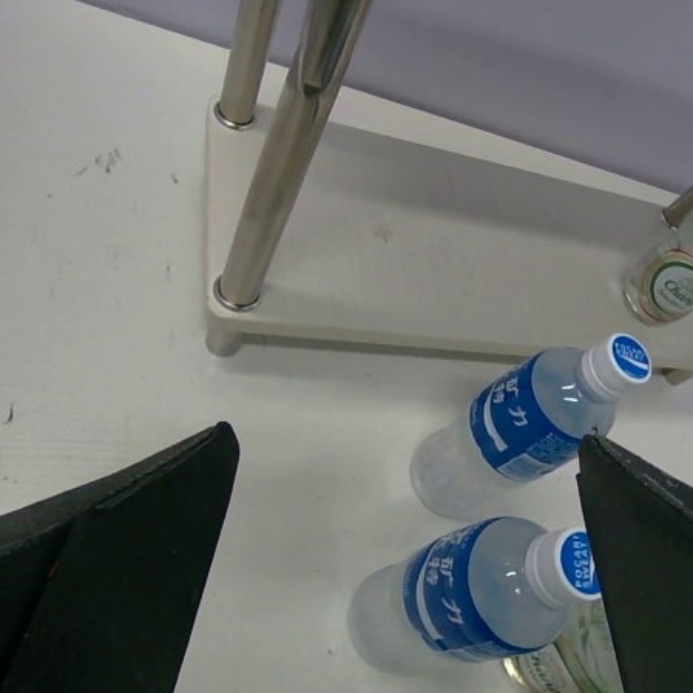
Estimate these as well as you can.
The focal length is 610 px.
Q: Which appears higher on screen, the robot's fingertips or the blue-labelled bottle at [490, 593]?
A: The robot's fingertips
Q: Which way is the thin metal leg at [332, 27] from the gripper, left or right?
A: Left
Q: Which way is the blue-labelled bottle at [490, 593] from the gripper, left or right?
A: Right
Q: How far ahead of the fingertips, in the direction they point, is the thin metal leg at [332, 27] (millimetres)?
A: 166 millimetres
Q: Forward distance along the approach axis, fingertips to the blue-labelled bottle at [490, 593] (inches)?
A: 0.5 inches
